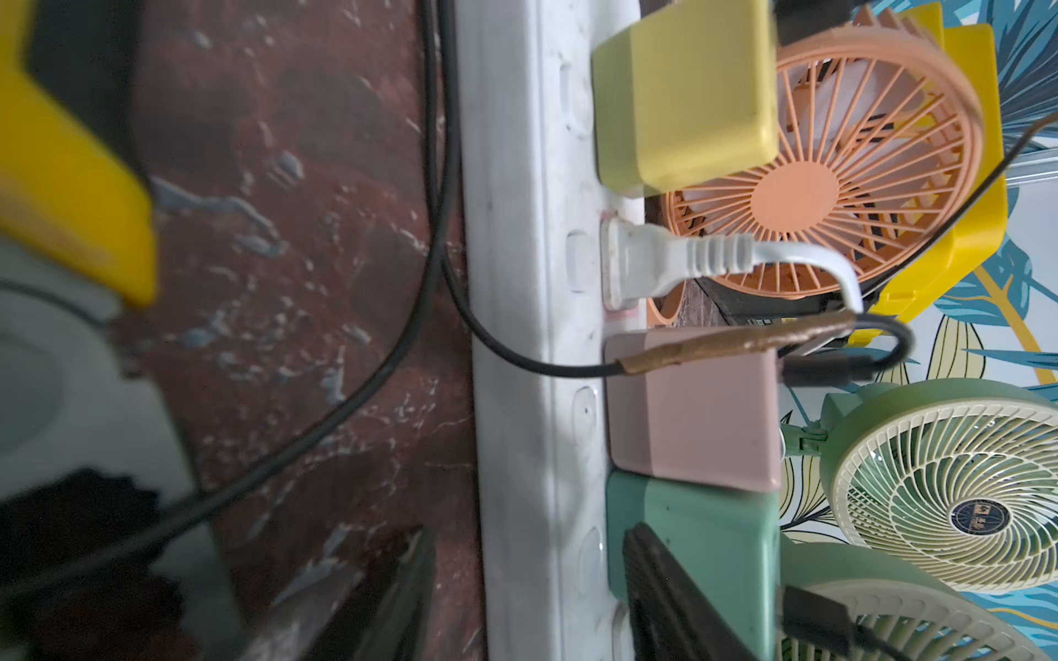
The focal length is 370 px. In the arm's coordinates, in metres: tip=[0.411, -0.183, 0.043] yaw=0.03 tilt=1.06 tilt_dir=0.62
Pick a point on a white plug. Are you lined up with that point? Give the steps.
White plug: pixel (648, 258)
Where the gripper would land, going straight down: (457, 514)
Gap right in the picture ≈ 0.032 m
Gap up in the picture ≈ 0.070 m
Picture right, in the arm's axes = (cos(yaw), sin(yaw)) = (cos(0.03), sin(0.03)) = (1.000, 0.030)
Picture up, in the arm's axes = (-sin(yaw), cos(yaw)) = (-0.030, 1.000)
Move = gap right × picture right + gap up × picture up = 0.032 × (1.000, 0.030) + 0.070 × (-0.030, 1.000) = (0.030, 0.071) m
Target = tip + move = (0.411, -0.183) + (0.030, 0.071) = (0.441, -0.112) m
Distance to move = √(0.030² + 0.071²) = 0.077 m
Lined up (within 0.02 m)? 0.077 ≥ 0.02, so no
